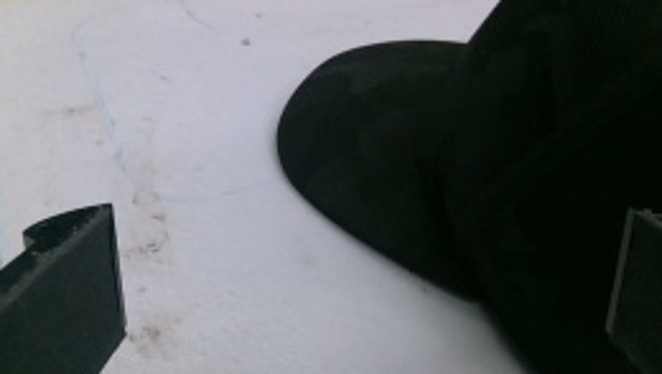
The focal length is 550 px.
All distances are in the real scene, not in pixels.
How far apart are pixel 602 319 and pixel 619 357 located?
0.014 m

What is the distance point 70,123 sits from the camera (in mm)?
261

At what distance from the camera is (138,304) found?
0.197 metres

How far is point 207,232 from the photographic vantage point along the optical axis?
224mm

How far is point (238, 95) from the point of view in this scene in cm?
29.1

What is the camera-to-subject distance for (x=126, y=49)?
31.0cm

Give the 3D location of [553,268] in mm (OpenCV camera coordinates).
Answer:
(75, 28, 188)

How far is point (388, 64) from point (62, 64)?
0.574ft

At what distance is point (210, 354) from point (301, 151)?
0.105 m

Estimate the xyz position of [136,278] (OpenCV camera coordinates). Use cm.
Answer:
(-7.3, 3.4, 20.4)

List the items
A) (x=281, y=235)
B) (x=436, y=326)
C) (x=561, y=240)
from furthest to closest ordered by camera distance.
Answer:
(x=281, y=235), (x=436, y=326), (x=561, y=240)

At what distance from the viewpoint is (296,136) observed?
26.1 cm

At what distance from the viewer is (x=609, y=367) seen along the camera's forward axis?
18.5 centimetres

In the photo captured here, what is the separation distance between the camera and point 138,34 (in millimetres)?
322

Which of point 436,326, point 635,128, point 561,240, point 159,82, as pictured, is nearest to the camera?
point 635,128

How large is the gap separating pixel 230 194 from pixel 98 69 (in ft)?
0.386

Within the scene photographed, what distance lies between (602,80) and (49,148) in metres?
0.223

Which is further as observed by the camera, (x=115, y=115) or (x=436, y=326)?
(x=115, y=115)

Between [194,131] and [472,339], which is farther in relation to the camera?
[194,131]

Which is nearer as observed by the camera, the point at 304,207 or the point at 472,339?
the point at 472,339

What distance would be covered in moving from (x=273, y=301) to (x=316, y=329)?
0.019m

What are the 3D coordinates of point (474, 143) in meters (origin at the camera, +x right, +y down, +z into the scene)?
(0.052, -0.015, 0.202)

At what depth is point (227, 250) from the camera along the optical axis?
0.218 meters
